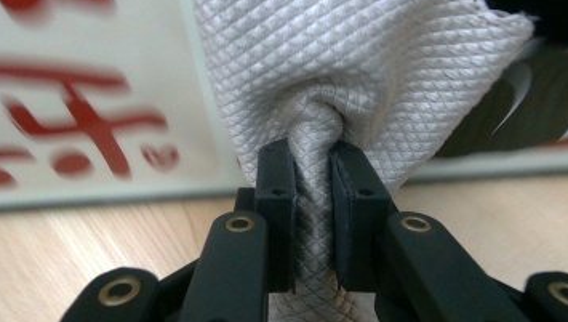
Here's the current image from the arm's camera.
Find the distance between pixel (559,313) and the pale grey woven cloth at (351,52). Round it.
The vector from pixel (559,313) to the pale grey woven cloth at (351,52) has a length of 6 centimeters.
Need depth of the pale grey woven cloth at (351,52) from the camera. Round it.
The z-distance from the camera to the pale grey woven cloth at (351,52) is 8 centimeters.
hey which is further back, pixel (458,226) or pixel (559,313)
Out of pixel (458,226) and pixel (559,313), the one further from the camera is pixel (458,226).
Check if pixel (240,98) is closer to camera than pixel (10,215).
yes
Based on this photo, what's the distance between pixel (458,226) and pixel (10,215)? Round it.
The distance of pixel (458,226) from pixel (10,215) is about 18 centimeters.
